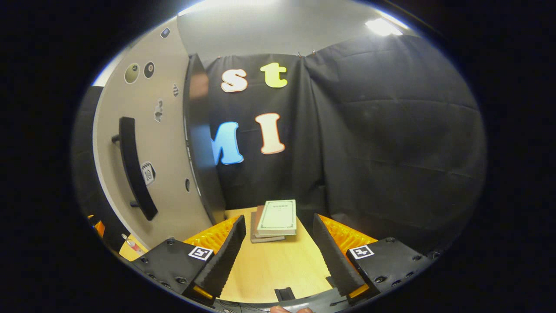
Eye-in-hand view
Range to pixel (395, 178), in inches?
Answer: 20.5
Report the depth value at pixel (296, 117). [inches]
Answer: 36.2
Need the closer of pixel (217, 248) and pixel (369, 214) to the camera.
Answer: pixel (217, 248)
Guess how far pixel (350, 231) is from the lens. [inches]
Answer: 3.9
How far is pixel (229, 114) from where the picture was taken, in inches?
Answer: 31.9
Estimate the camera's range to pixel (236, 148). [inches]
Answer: 33.0
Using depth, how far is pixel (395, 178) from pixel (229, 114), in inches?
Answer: 41.6
